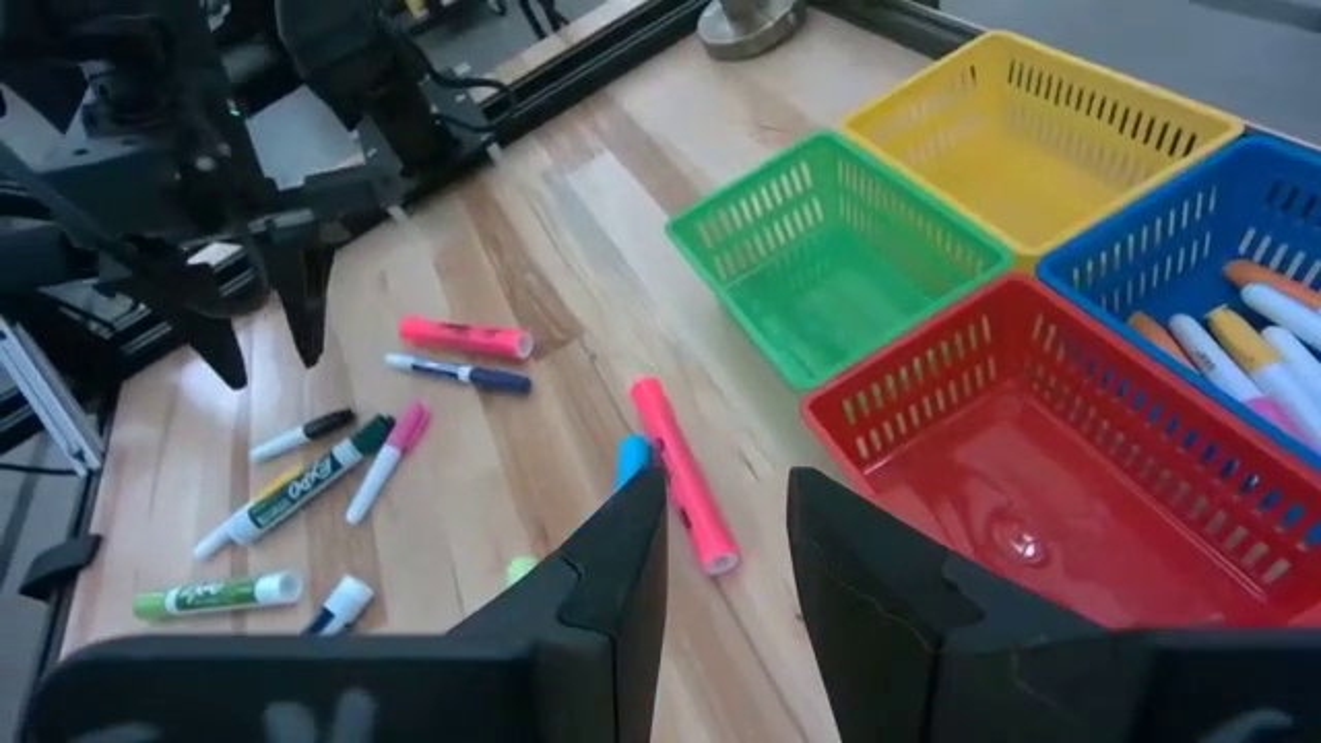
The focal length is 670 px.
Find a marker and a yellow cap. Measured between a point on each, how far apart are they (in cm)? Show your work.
Marker: pixel (409, 430), depth: about 43.1 cm
Yellow cap: pixel (1245, 343), depth: about 27.4 cm
Gap across the image: about 40.6 cm
Depth gap = 43.1 - 27.4 = 15.7 cm
Distance = sqrt(gap across the image^2 + depth gap^2) = sqrt(40.6^2 + 15.7^2) = 43.5 cm
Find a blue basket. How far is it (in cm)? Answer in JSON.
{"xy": [1235, 209], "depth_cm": 29.4}
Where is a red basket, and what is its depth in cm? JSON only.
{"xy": [1006, 430], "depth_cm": 30.1}
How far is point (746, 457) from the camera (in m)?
0.342
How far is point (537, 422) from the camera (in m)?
0.407
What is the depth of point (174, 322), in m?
0.344
